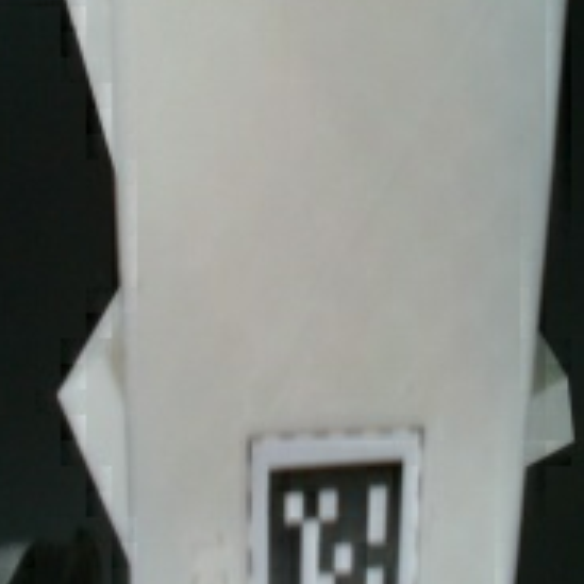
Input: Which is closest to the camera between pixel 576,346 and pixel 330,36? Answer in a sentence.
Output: The closer one is pixel 330,36.
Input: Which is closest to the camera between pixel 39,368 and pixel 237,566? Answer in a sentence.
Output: The closer one is pixel 237,566.
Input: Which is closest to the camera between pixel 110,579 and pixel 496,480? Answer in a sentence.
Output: The closer one is pixel 496,480.
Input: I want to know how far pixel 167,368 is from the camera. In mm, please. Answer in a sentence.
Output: Pixel 167,368 sits about 68 millimeters away.
